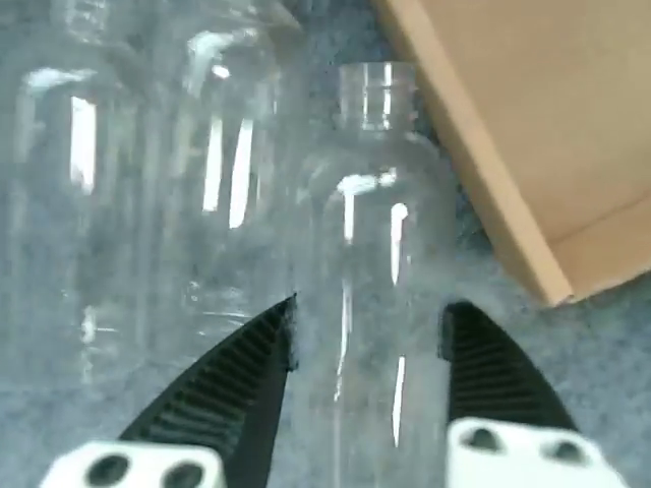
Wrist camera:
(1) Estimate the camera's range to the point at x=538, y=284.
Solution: around 9.9 cm
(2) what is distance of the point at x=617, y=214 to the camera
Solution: around 12.9 cm
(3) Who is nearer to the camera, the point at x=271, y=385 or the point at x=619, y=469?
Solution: the point at x=271, y=385
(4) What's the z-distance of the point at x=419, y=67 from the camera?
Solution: around 9.7 cm
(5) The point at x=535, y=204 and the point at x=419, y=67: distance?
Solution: around 6.1 cm
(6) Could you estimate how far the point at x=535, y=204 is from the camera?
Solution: around 13.4 cm
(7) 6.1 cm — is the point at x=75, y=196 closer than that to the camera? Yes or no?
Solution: no
